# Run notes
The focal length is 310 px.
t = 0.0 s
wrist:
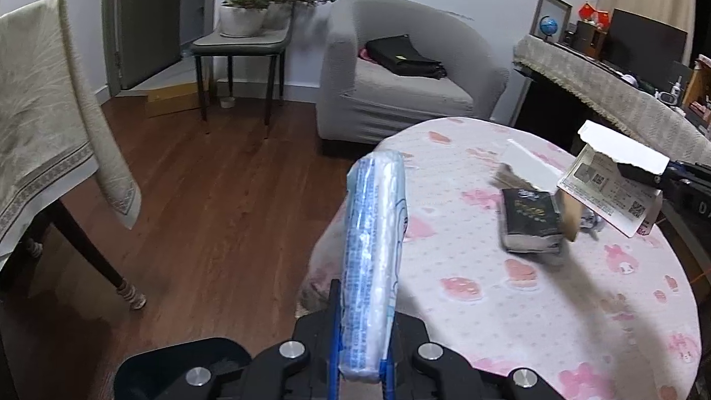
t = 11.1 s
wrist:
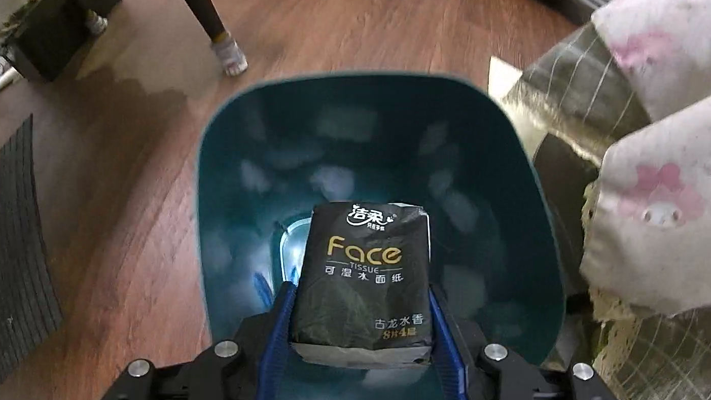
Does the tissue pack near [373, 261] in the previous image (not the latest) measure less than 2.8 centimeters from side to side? yes
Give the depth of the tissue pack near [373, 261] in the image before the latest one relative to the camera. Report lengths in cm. about 8.9 centimeters
